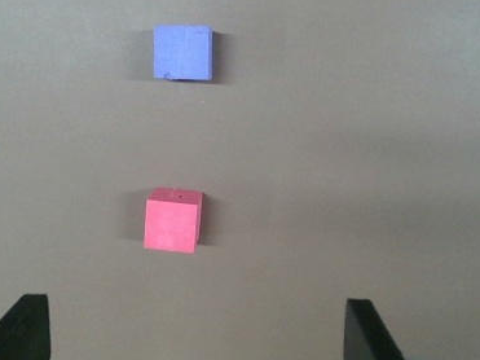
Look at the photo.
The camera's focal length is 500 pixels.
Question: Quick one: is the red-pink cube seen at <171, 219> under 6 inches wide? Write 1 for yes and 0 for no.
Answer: 1

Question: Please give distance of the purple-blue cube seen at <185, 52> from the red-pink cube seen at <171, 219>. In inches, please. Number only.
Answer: 7.6

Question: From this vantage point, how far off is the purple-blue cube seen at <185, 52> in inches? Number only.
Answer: 22.0

